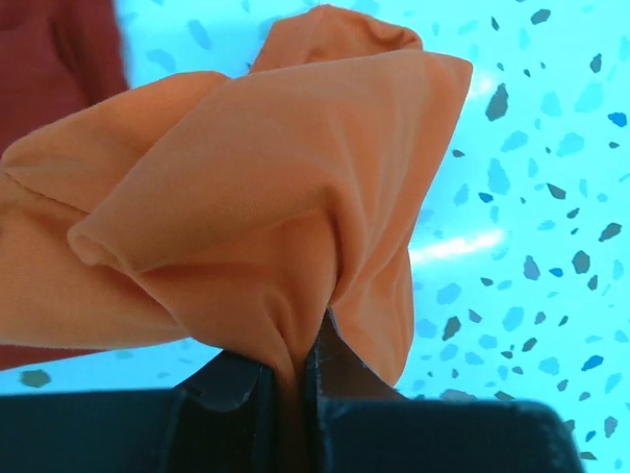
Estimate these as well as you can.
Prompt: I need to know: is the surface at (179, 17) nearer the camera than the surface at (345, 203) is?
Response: No

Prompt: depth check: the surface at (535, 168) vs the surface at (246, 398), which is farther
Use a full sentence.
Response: Looking at the surface at (535, 168) and the surface at (246, 398), the one further back is the surface at (535, 168).

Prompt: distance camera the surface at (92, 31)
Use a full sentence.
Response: Measured from the camera, the surface at (92, 31) is 0.228 m away.

